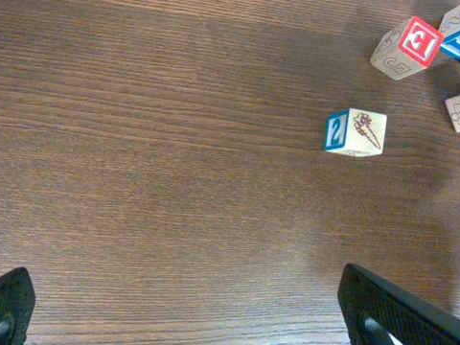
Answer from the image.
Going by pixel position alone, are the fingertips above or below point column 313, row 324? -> In the picture, the fingertips are above point column 313, row 324.
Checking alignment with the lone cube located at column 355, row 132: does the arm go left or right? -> Right, I think.
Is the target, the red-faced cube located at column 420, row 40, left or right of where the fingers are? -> Right.
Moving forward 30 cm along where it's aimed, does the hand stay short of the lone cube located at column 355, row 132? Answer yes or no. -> no
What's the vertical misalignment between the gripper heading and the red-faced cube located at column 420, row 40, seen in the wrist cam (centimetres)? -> Roughly 6.0 cm up.
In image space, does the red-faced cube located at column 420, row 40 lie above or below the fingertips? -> In the photo, the red-faced cube located at column 420, row 40 is above the fingertips.
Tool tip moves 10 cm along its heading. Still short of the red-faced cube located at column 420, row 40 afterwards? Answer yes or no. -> yes
